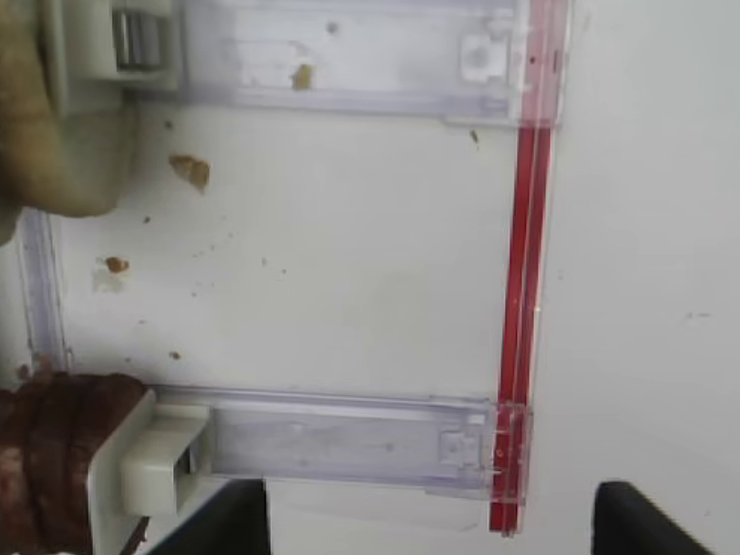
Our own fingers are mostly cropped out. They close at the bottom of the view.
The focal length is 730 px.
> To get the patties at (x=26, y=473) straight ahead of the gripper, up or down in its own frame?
In the gripper frame, pointing straight at the patties at (x=26, y=473) requires the gripper to move down.
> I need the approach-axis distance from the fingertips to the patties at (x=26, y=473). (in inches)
Along where the gripper points, the separation between its tips and the patties at (x=26, y=473) is 3.3 in.
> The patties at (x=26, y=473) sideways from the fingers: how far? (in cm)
The lateral shift required before the jaws line up with the patties at (x=26, y=473) is 11.7 cm to the left.
